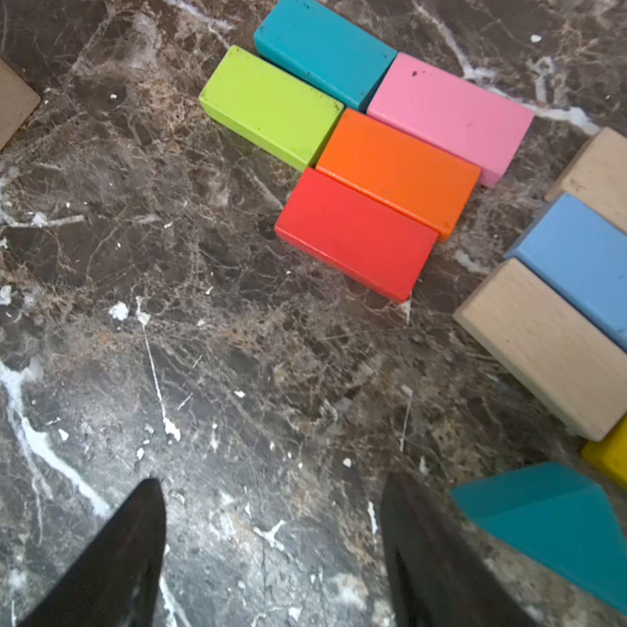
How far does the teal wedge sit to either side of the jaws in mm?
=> right 85 millimetres
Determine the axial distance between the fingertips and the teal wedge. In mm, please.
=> 14 millimetres
